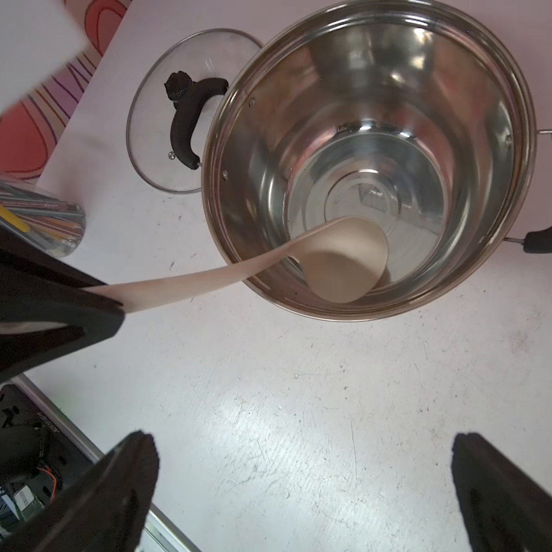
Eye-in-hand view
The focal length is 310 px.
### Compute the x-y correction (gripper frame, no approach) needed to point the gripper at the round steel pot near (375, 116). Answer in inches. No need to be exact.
right: 3 in, then up: 3 in

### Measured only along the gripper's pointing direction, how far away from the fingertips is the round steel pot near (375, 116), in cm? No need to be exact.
32 cm

